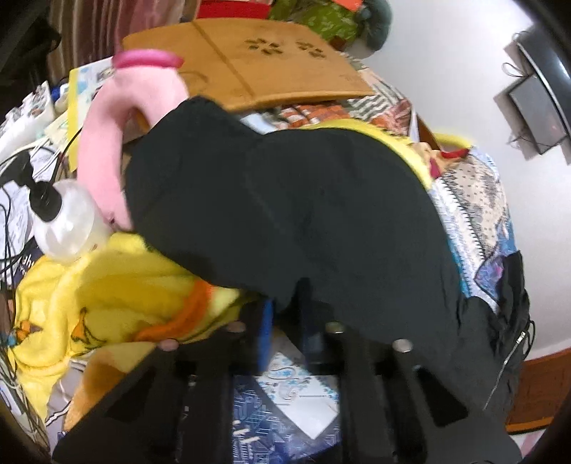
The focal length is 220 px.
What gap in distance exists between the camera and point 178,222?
11.1 cm

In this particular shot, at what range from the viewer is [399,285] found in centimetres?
15.9

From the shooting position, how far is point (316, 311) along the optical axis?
9.0 cm

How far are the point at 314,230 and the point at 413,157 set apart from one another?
0.506 ft

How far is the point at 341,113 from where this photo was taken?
429 mm

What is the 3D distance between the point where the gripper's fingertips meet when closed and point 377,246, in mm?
76

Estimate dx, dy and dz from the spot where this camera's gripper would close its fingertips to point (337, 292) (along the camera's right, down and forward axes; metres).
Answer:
(0.035, 0.007, 0.012)

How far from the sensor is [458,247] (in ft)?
1.061

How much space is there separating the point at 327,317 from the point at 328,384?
0.391ft

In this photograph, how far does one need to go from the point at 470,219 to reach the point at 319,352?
47.0cm

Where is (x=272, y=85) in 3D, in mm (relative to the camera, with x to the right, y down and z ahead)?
(-22, -227, 289)

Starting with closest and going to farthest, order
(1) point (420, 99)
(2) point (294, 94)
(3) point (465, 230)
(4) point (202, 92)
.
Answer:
(4) point (202, 92) < (2) point (294, 94) < (3) point (465, 230) < (1) point (420, 99)

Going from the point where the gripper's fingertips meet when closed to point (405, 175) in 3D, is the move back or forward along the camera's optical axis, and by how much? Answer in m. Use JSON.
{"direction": "forward", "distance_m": 0.044}

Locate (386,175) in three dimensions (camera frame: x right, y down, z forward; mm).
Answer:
(83, -46, 164)

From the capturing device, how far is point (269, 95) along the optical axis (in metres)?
0.282

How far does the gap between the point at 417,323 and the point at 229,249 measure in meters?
0.176

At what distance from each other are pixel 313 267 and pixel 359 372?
8.6cm

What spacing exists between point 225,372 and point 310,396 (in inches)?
5.31

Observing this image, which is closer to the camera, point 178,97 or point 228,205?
point 228,205

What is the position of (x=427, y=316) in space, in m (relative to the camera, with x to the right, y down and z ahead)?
(0.137, 0.083, 0.169)

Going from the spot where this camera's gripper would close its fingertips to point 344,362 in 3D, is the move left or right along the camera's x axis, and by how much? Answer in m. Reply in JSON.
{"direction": "right", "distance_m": 0.019}

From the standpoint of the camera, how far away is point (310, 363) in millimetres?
64

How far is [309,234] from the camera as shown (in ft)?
0.456

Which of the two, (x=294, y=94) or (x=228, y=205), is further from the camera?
(x=294, y=94)

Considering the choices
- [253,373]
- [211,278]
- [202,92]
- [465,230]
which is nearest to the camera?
[253,373]

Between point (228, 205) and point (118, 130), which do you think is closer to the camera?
point (228, 205)

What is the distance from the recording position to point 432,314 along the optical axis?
0.172m
